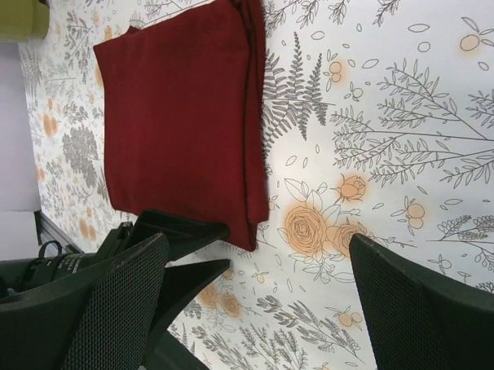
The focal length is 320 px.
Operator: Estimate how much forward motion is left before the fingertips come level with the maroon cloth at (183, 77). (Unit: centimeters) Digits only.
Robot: 20.6
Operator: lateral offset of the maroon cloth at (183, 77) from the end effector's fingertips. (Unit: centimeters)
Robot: 7.4 to the left
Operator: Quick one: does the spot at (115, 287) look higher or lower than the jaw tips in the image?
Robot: lower
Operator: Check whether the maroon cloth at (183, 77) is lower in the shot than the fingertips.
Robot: no
